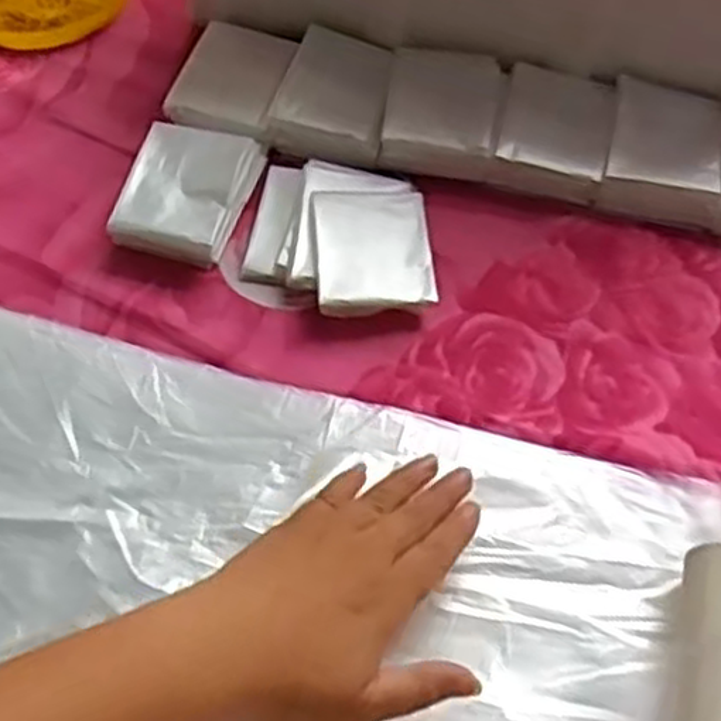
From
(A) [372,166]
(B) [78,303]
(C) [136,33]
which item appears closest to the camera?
(B) [78,303]

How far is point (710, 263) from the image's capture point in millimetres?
556

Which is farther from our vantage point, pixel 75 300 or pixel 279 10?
pixel 279 10

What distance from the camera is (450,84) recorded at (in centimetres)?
59.8

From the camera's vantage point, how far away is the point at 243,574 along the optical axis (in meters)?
0.38

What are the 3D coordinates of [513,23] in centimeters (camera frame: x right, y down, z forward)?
(9.2, -20.4, 59.5)

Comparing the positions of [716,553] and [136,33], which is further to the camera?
[136,33]

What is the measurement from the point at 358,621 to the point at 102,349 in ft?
0.72

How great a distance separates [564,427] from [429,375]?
72 millimetres

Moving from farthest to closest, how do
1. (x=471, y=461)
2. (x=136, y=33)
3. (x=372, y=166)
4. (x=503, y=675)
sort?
(x=136, y=33), (x=372, y=166), (x=471, y=461), (x=503, y=675)

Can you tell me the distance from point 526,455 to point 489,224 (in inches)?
5.85

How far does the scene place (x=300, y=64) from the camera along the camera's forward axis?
0.59 metres

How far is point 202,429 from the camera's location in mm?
486

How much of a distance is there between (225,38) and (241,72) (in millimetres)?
25

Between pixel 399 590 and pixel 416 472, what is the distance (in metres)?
0.07

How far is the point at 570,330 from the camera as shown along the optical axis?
53.1cm

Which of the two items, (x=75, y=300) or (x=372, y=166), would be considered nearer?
(x=75, y=300)

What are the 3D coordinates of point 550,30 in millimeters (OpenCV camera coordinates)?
(114, -198, 593)

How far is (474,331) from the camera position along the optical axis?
1.730 feet

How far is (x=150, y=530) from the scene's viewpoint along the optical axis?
1.479 feet

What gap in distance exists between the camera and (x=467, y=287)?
0.54 meters

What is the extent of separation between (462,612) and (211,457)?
140mm

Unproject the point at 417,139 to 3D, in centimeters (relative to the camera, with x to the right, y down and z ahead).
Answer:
(3.3, -13.0, 57.2)
